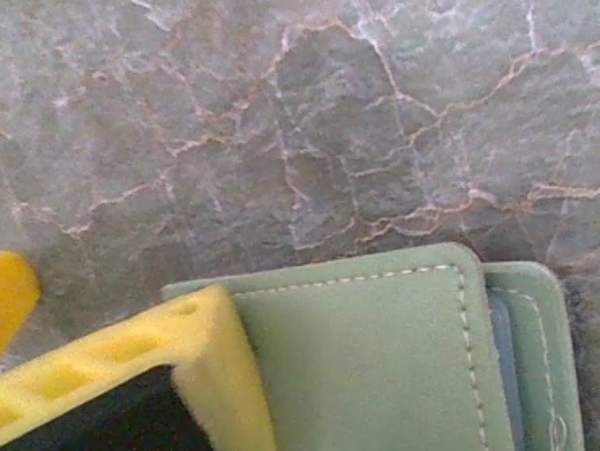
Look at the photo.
camera distance difference the point at x=31, y=352 vs the point at x=216, y=179 - 2 inches.
measured depth of the point at x=409, y=258 - 4 inches.
straight-line distance the point at x=98, y=208 to the card holder at x=381, y=383 - 4 inches.
straight-line distance the point at x=373, y=78 to the point at x=31, y=352 - 6 inches.
estimated 3D distance, the point at x=216, y=179 to the point at x=111, y=333 - 2 inches.
more distant of the point at x=98, y=208 / the card holder at x=381, y=383 - The point at x=98, y=208.
